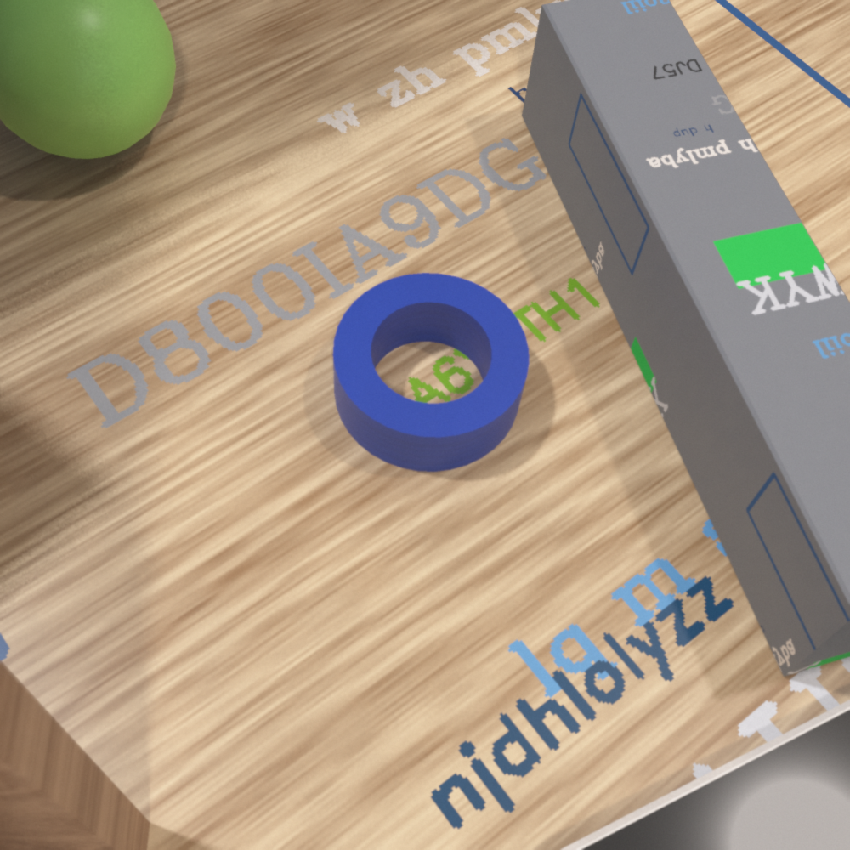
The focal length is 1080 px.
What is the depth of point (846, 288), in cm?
32.8
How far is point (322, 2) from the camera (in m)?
0.38
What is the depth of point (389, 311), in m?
0.29
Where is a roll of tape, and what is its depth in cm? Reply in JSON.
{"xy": [439, 321], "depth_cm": 30.1}
